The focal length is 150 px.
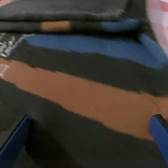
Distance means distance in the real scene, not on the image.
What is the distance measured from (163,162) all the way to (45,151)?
10.1 centimetres

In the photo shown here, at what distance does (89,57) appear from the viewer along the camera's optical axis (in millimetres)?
163

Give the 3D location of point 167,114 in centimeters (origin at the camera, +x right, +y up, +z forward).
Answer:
(8.0, -3.1, 12.1)

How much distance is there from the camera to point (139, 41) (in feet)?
0.568

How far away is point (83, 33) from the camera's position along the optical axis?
18.7 cm

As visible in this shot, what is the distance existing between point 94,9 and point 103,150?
17.5 cm

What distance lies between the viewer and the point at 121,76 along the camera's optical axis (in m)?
0.148

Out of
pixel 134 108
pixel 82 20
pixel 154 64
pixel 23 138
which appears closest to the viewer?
pixel 23 138

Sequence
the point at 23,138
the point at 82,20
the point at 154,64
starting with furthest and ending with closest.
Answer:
the point at 82,20 → the point at 154,64 → the point at 23,138

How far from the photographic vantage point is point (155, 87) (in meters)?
0.138

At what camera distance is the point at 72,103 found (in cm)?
13.5

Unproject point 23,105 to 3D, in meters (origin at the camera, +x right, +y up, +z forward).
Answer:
(-0.060, -0.022, 0.134)

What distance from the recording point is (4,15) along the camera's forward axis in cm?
19.6

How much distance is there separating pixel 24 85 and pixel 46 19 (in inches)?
3.99

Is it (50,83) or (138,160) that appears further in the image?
(50,83)

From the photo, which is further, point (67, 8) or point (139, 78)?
point (67, 8)

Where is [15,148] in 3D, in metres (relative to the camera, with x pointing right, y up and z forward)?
(-0.047, -0.045, 0.084)

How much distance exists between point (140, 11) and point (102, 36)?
8.2 cm

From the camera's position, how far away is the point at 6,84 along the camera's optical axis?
0.147 m

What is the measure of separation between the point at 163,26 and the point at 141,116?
7.12 inches

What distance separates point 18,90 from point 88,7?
0.488ft

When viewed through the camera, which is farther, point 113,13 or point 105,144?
point 113,13

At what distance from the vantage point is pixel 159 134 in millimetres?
94
